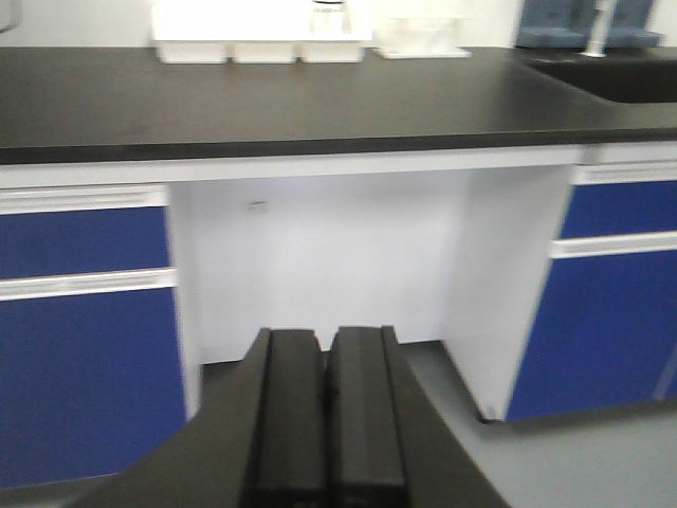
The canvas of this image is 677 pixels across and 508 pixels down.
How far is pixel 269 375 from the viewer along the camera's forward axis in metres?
0.099

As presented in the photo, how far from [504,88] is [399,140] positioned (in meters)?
0.394

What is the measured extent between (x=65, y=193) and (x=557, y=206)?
796 millimetres

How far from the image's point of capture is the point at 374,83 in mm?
1038

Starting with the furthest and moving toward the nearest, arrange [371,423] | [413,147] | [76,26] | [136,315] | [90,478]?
[76,26]
[90,478]
[136,315]
[413,147]
[371,423]

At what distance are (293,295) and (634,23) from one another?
3.964 ft

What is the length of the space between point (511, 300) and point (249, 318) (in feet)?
2.079

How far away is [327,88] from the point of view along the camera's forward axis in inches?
39.13

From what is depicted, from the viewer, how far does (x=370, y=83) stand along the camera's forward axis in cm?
103.7

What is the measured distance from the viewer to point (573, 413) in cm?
124.2

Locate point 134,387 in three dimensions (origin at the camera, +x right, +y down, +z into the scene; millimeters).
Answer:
(-325, 273, 906)

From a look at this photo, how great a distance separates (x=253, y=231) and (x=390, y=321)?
468 mm

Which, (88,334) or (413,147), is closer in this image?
(413,147)

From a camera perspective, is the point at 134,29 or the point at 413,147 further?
the point at 134,29

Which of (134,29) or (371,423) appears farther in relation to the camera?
(134,29)

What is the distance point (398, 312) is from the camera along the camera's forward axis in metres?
1.402

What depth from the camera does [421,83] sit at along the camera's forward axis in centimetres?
104.7

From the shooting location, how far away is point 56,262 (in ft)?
2.551

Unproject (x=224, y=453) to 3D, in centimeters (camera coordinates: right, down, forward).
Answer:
(-1.4, 3.1, 7.3)

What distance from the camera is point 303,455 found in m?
0.080

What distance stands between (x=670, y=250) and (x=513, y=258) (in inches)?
10.76

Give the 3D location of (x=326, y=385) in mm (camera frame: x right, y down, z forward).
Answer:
(1, 29, 98)

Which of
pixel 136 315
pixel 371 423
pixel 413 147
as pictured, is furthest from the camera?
pixel 136 315
